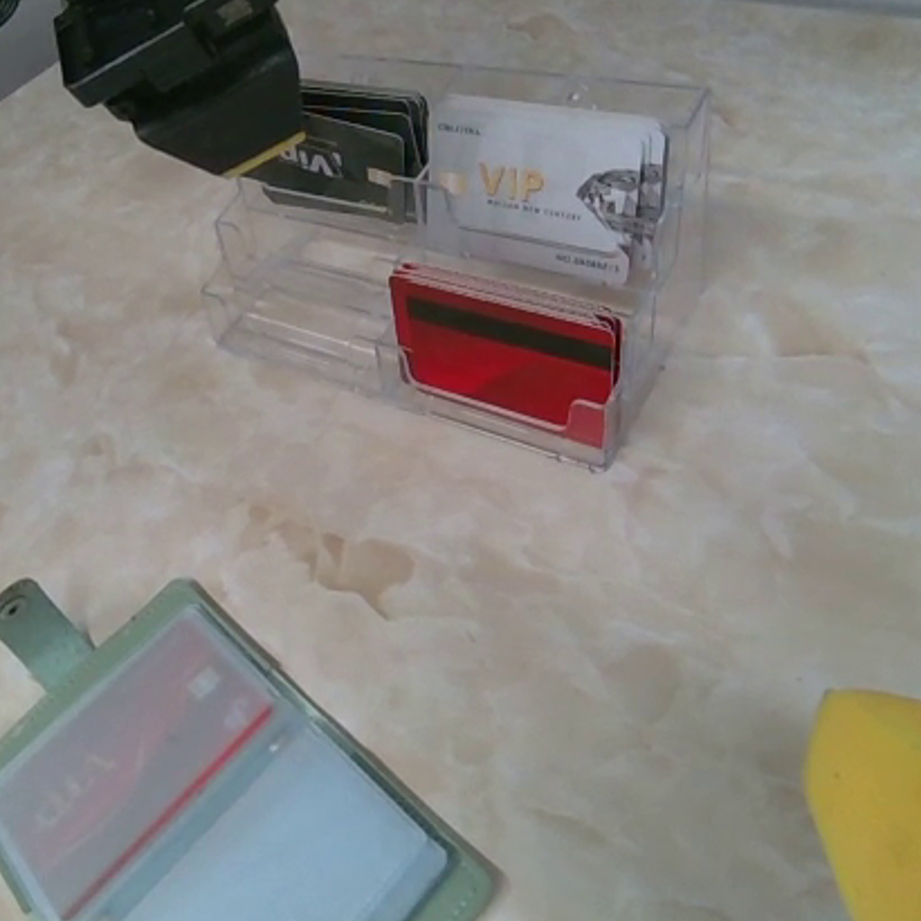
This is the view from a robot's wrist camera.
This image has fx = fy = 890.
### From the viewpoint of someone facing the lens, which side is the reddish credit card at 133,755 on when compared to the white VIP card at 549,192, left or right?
right

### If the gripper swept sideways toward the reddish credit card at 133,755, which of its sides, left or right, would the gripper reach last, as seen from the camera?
left

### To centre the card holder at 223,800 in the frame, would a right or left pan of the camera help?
left

